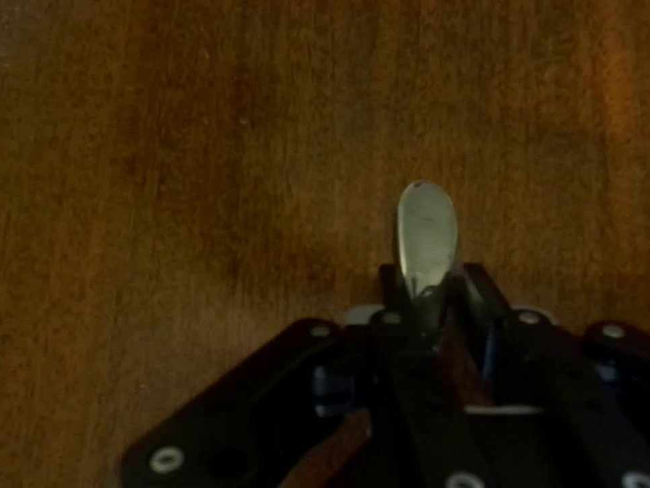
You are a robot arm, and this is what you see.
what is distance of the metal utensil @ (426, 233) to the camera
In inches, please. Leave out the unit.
6.2
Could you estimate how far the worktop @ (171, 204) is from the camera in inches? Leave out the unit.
7.4
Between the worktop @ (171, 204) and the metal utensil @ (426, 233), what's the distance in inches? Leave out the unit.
3.8
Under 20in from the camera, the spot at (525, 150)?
yes
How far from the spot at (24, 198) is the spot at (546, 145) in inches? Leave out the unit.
7.9
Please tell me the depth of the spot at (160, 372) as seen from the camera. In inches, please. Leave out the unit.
6.8
